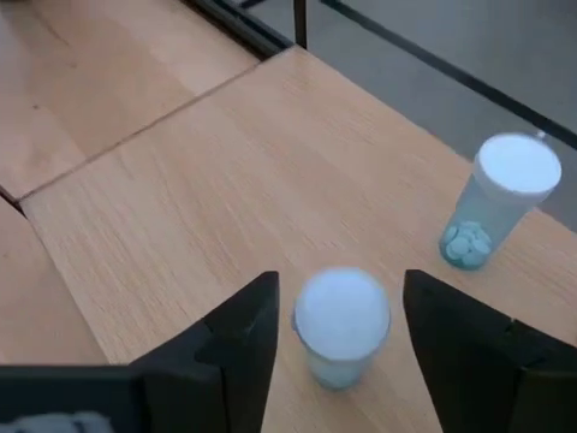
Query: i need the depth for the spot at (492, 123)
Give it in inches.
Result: From the lens, the spot at (492, 123) is about 54.3 inches away.
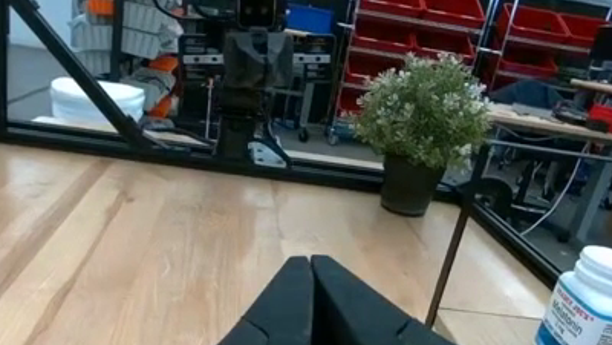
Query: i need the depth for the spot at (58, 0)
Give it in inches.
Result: From the lens, the spot at (58, 0) is about 176.9 inches away.
